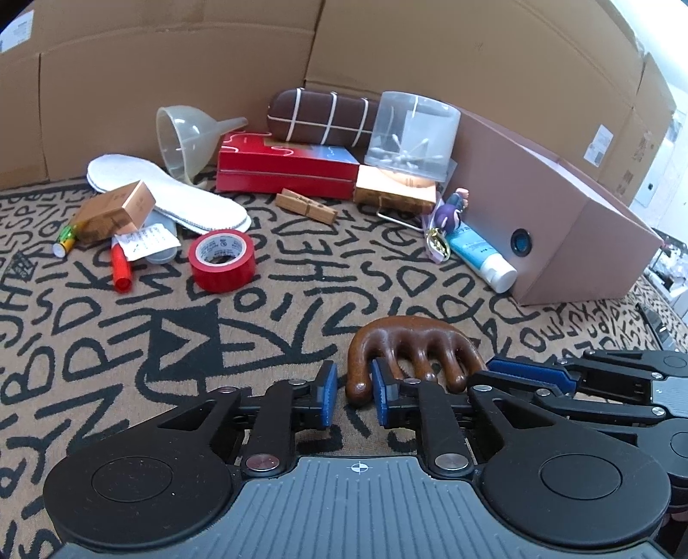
> I'm trying to figure out if the open brown box at (559,206) or the red tape roll at (221,267) is closer to the camera. Which?
red tape roll
> Is the brown wooden massage comb at (412,339) at less than 400 mm from the camera? Yes or no?
yes
> Along the viewing direction, how far away is the patterned cloth at (128,335) in millimeters? Digits only.
158
> Point (281,338) nearer to the lens than point (447,449)? Yes or no?
no
> Which would the camera see as farther away: point (446,436) or point (626,225)?
point (626,225)
> hey which is further back, point (326,96) or point (557,141)
point (557,141)
